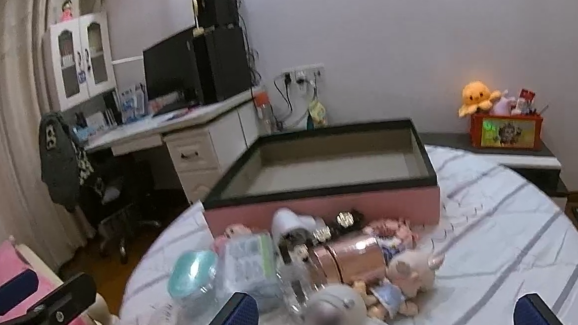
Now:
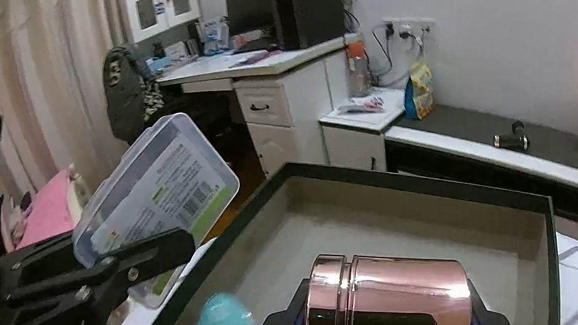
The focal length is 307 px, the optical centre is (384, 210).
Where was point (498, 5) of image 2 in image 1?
[373, 43]
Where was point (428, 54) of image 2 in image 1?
[321, 94]
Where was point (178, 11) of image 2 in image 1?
[97, 81]
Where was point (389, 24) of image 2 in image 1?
[287, 74]
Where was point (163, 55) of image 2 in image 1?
[85, 125]
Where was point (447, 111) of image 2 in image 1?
hidden
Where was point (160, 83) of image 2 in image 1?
[87, 150]
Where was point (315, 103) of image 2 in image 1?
[234, 148]
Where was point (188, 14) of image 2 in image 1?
[106, 83]
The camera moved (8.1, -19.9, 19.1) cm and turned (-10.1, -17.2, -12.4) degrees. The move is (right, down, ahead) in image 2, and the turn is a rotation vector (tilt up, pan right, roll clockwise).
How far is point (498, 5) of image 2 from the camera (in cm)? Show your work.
Same point in image 1: (373, 43)
Lens distortion: too large to triangulate
Depth ≈ 91.8 cm
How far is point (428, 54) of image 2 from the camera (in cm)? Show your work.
Same point in image 1: (321, 94)
Lens distortion: too large to triangulate
Depth ≈ 119.8 cm
